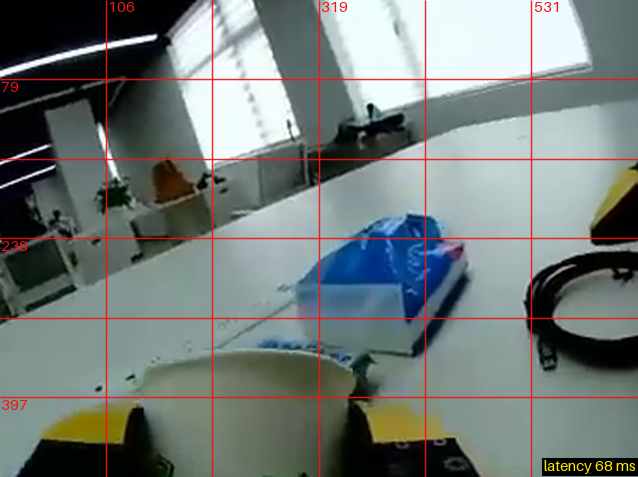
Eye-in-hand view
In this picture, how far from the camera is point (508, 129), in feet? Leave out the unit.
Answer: 3.9
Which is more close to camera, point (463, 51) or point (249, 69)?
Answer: point (463, 51)
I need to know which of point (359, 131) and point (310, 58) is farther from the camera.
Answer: point (310, 58)
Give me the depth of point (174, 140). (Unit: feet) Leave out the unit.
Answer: 15.1
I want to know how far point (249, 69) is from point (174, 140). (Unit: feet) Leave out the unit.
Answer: 5.6
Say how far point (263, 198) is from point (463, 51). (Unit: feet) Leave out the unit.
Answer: 5.1
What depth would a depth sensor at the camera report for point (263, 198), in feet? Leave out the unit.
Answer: 8.2
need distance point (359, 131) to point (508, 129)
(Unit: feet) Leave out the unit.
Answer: 4.2
